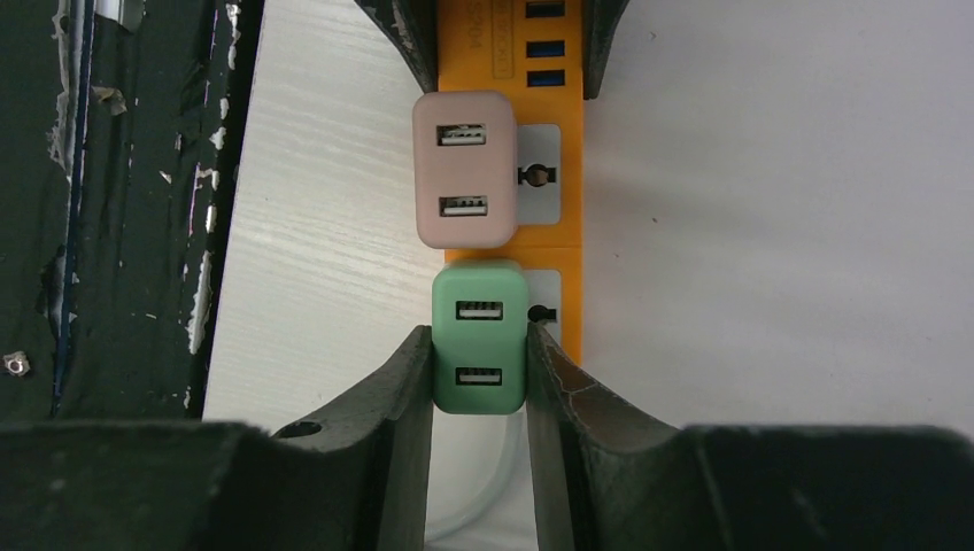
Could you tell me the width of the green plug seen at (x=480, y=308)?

2.4 cm

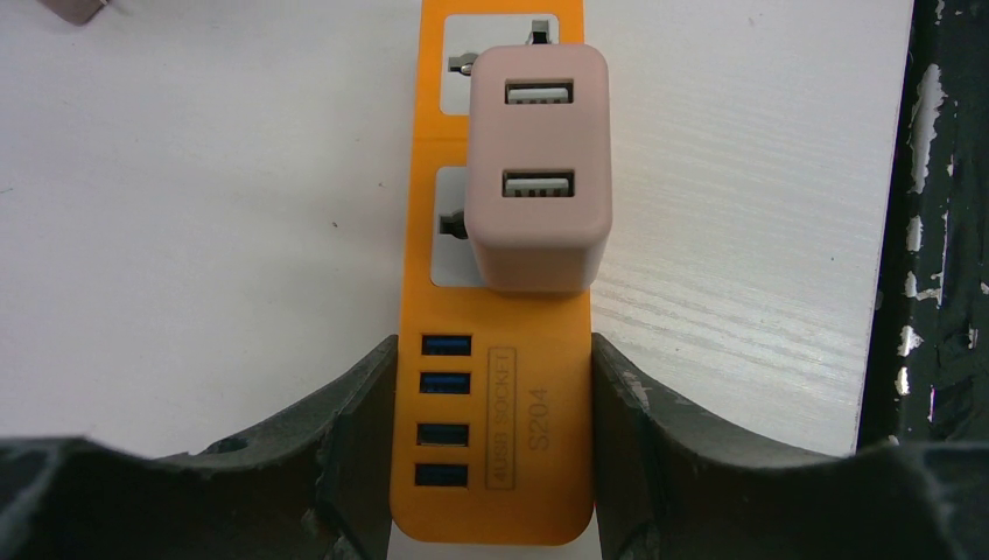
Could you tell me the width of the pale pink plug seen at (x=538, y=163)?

2.5 cm

